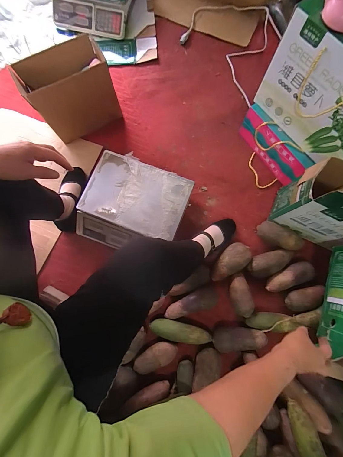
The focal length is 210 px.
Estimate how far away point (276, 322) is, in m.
0.654
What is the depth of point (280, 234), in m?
0.710
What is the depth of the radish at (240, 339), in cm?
66.7
